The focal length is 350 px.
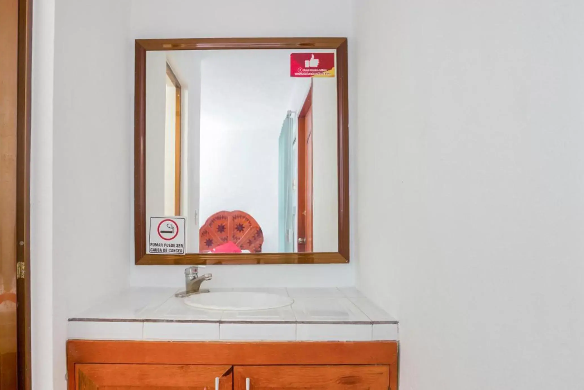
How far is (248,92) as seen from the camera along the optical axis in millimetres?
1610

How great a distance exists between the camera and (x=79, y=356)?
3.27 feet

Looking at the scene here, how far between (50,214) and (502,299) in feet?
3.63

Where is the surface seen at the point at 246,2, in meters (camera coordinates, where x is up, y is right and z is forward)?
(0.86, -0.22, 1.66)

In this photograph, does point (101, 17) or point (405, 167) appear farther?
point (101, 17)

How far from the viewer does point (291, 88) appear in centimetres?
164

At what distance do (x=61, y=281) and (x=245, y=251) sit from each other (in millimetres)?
754

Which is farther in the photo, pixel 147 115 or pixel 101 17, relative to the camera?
pixel 147 115

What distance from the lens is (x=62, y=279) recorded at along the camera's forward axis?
99 centimetres

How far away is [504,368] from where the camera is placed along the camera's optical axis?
2.02 feet

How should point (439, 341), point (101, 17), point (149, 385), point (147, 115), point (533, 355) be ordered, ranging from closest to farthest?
point (533, 355)
point (439, 341)
point (149, 385)
point (101, 17)
point (147, 115)

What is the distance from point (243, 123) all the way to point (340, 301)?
0.87 metres

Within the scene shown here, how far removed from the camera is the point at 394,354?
42.5 inches

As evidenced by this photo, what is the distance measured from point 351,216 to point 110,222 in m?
1.04

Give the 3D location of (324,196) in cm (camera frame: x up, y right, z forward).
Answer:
(-1, 14, 160)

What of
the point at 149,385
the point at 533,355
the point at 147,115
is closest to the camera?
the point at 533,355

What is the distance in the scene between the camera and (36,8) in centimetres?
99

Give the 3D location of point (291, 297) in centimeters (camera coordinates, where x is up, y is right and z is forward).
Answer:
(-42, -1, 141)

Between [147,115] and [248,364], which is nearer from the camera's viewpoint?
[248,364]

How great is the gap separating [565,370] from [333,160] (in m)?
1.20

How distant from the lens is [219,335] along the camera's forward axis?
1.05 meters

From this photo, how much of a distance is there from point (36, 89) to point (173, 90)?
675mm

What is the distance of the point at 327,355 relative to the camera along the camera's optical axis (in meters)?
1.06
